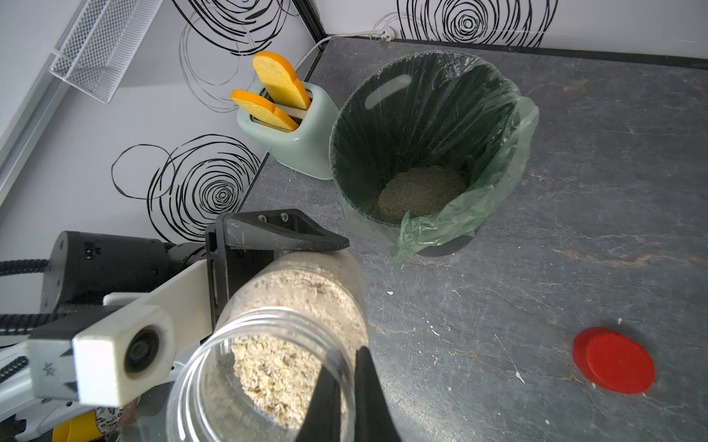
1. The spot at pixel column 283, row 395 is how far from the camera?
10.8 centimeters.
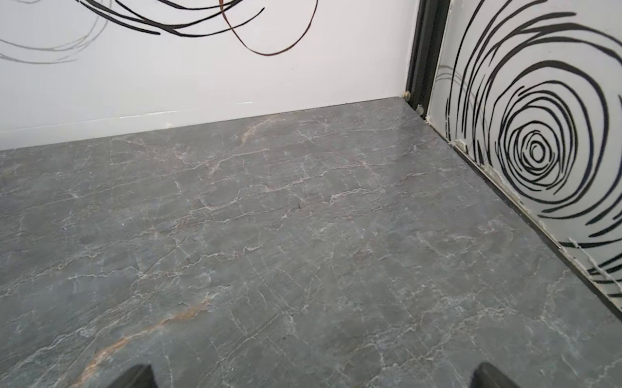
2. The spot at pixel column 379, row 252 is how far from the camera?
26.5 centimeters.
